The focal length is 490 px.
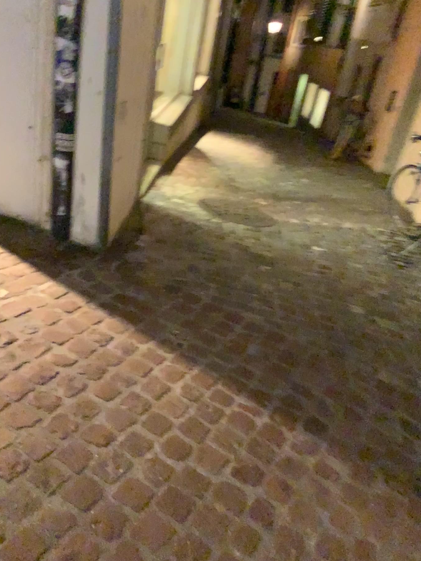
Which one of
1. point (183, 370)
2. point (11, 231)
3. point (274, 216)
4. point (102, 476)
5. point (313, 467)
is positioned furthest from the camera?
point (274, 216)

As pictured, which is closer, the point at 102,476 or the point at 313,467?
the point at 102,476

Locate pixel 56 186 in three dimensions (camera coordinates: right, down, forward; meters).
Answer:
(-0.81, -0.49, 2.58)

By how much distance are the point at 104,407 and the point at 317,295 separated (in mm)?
1578

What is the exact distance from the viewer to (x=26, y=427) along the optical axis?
150 centimetres

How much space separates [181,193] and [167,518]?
3255 millimetres

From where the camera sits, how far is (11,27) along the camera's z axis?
2266 millimetres

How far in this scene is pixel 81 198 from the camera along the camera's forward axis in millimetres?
2557

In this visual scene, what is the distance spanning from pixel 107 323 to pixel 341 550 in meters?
1.21

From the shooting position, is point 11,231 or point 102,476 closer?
point 102,476

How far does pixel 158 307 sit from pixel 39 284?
1.80ft

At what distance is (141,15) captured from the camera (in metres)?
2.28

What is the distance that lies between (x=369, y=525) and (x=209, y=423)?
583 millimetres

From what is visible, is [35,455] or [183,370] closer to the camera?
[35,455]

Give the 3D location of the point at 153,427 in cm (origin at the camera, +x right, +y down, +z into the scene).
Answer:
(-19, 49, 162)

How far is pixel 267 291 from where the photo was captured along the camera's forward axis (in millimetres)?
2738

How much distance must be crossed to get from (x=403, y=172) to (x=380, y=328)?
2357mm

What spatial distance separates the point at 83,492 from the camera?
53.6 inches

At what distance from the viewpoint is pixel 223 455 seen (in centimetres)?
159

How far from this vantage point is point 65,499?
133 centimetres

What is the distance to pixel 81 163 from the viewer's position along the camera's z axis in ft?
8.12

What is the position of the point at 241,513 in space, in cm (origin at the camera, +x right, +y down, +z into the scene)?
(9, 67, 142)

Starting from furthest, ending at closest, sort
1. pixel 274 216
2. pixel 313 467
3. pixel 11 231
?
pixel 274 216
pixel 11 231
pixel 313 467
